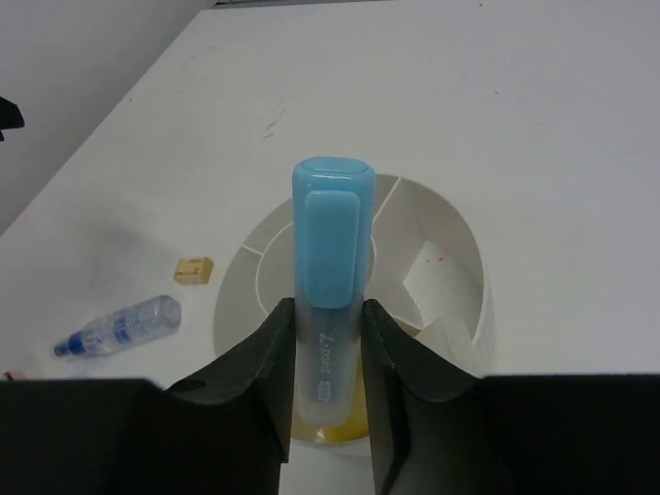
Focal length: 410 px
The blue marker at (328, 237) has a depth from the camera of 4.5 in.
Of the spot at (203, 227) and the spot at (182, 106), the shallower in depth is the spot at (203, 227).
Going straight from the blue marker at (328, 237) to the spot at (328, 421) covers 3.3 in.
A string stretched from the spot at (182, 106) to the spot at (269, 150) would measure 8.3 in.
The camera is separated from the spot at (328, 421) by 6.2 in.
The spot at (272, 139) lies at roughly 17.5 in from the camera.
